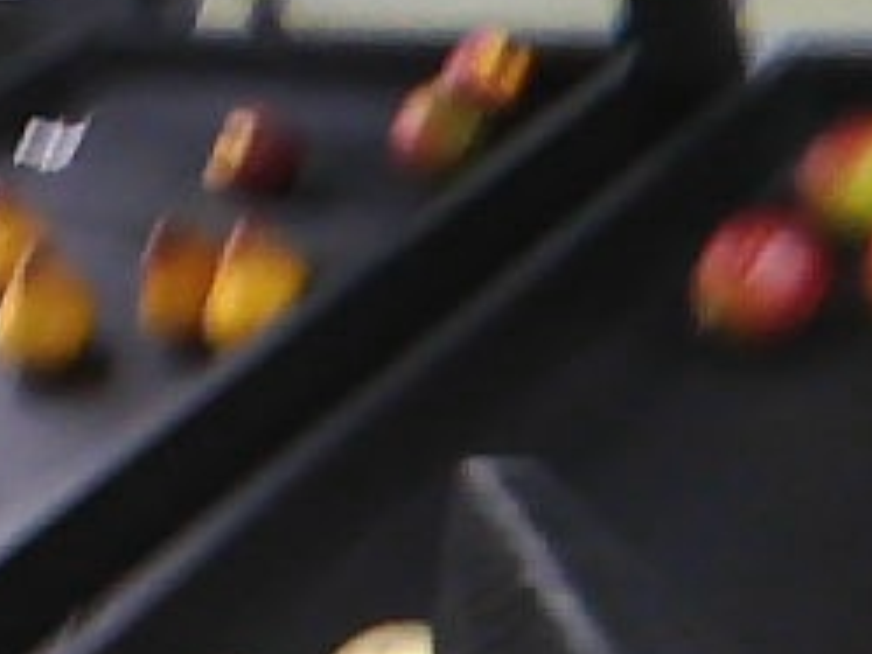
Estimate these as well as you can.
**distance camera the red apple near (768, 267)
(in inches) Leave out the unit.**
40.5

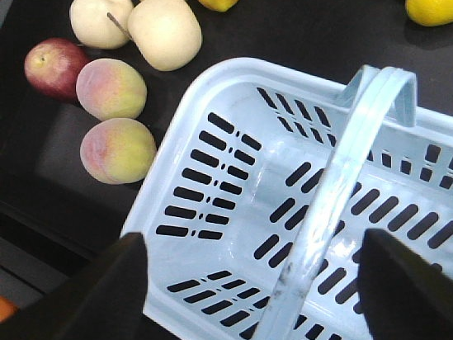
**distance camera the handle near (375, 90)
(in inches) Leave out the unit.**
6.6

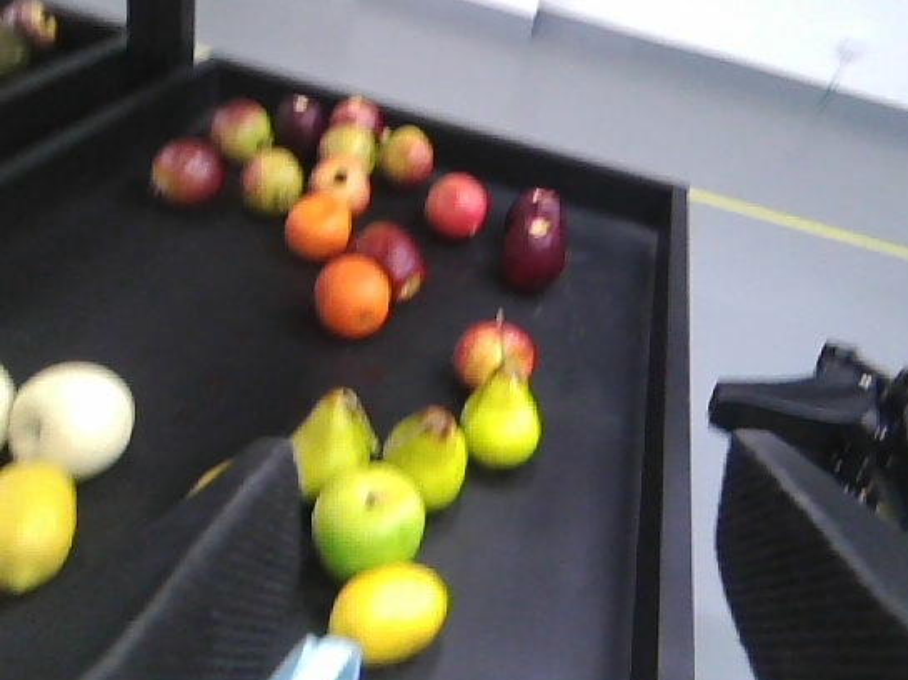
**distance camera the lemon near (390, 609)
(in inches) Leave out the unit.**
21.7

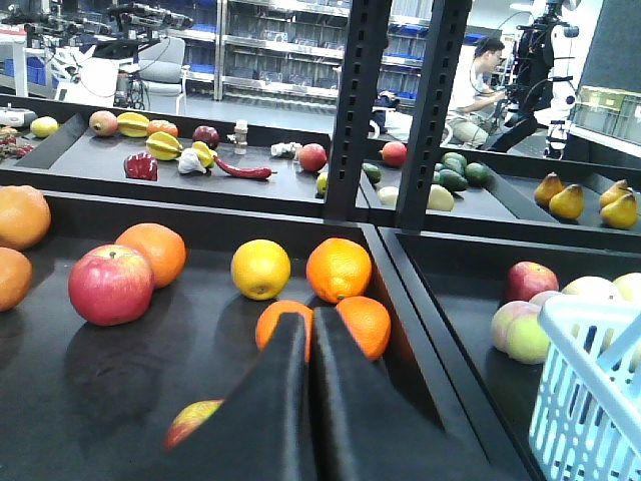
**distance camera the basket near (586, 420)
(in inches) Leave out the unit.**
15.5

